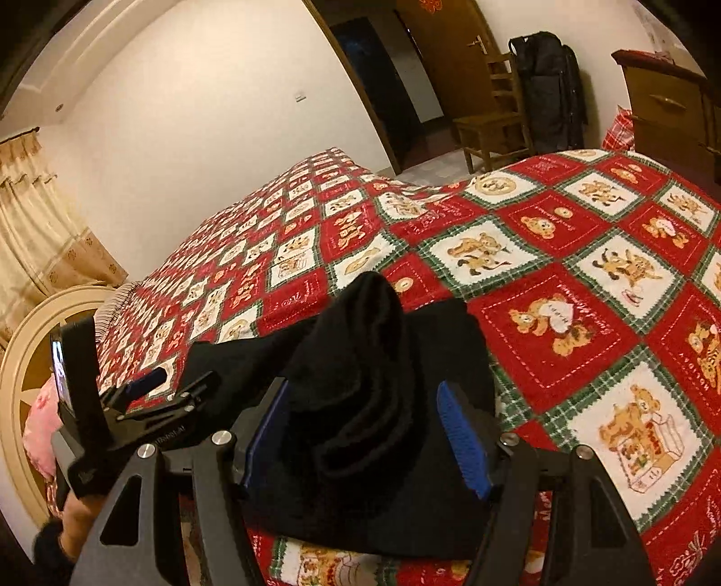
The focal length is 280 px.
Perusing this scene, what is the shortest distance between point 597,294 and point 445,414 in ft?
0.509

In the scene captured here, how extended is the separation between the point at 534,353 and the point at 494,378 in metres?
0.031

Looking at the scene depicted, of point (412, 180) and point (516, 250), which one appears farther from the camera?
point (412, 180)

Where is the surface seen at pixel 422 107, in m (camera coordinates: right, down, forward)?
(0.878, -2.991, 3.233)

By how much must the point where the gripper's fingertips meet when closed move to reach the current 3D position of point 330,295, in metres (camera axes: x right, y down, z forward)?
(-0.036, -0.052, 0.160)

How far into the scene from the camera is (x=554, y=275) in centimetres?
17.8

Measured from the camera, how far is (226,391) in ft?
0.661

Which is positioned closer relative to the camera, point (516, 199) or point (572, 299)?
point (572, 299)

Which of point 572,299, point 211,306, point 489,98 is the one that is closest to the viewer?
point 572,299

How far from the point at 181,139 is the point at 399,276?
98.57 inches

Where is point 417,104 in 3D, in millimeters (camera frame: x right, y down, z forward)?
(794, -3013, 3203)

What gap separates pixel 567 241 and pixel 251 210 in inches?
37.14

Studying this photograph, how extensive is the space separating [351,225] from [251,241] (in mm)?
319

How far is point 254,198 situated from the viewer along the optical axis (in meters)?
1.181

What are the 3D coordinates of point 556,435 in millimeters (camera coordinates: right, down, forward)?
(98, 64, 105)

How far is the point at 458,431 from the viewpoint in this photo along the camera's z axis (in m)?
0.086

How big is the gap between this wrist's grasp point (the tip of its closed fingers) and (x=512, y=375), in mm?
86

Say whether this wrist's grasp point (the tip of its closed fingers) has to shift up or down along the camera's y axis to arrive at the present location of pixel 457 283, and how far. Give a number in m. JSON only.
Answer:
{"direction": "up", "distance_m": 0.057}

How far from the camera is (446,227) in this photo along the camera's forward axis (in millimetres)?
264

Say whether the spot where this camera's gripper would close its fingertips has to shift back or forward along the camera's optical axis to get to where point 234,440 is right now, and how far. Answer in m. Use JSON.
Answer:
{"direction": "back", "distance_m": 0.059}

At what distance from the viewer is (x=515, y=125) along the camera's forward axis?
1.368 m

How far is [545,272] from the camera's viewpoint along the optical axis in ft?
0.602

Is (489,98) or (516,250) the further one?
(489,98)

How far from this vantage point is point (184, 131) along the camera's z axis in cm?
159.3

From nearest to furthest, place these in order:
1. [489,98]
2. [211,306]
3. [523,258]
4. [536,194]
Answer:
[523,258] < [536,194] < [211,306] < [489,98]

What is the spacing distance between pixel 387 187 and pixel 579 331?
0.438 meters

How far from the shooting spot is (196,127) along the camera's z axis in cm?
161.3
